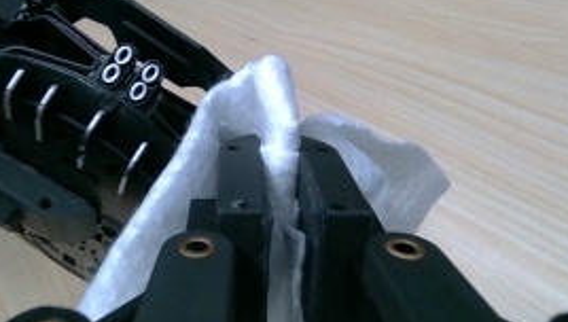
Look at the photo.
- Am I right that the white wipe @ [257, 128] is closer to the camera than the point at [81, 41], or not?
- yes
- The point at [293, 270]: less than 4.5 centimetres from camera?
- no
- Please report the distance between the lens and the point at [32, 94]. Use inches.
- about 4.8 inches
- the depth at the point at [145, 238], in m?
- about 0.094 metres
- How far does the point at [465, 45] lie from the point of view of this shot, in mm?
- about 298 millimetres
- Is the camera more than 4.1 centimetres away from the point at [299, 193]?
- yes
